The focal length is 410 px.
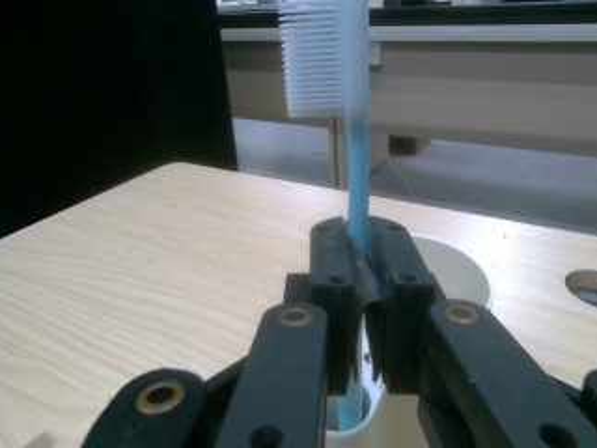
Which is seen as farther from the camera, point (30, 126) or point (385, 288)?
point (30, 126)

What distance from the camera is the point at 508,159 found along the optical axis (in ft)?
6.33

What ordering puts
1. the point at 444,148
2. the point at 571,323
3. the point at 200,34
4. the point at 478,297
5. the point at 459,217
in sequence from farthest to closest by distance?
the point at 444,148 → the point at 200,34 → the point at 459,217 → the point at 571,323 → the point at 478,297

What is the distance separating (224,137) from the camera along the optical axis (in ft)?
4.23

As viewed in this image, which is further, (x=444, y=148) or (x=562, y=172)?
(x=444, y=148)

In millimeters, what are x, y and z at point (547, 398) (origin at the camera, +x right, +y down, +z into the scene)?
(32, 23, 51)

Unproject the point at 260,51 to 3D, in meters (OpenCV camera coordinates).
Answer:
(-0.147, -0.671, 1.582)

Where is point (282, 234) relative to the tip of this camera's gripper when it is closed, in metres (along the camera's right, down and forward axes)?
(-0.030, 0.004, 0.289)

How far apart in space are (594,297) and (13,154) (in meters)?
1.19

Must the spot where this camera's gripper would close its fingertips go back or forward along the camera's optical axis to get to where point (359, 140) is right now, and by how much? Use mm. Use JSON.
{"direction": "back", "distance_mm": 19}

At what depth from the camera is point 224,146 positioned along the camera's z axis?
1.30 metres

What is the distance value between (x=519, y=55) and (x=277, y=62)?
0.85 metres

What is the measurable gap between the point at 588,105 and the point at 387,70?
24.21 inches

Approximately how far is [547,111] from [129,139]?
4.186ft

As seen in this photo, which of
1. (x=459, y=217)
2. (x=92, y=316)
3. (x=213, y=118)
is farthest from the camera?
(x=213, y=118)

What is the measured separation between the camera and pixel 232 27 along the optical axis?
1.25m

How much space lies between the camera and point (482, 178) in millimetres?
1780

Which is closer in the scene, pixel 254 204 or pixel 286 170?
pixel 254 204

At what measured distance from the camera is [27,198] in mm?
1067

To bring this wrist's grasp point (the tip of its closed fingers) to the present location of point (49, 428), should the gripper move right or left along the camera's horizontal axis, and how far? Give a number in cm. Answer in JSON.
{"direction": "left", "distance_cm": 15.7}

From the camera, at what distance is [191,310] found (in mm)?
315

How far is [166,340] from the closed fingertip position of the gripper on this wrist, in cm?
22.1

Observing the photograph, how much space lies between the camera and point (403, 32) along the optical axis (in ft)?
3.41

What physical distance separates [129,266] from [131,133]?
1.01m

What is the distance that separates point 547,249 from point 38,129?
1164 mm

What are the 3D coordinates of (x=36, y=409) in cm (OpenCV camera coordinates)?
(-15.7, 11.2, 25.0)

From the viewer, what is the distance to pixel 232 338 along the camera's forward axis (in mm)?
286
